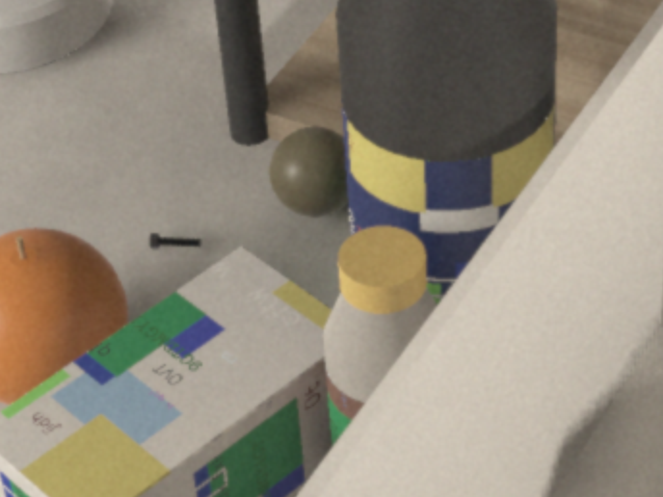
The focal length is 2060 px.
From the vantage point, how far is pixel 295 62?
0.966m

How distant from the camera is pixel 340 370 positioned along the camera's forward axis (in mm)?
725

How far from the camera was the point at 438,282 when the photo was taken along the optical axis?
746 mm

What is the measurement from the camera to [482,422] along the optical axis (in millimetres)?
684

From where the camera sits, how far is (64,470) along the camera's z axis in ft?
2.398
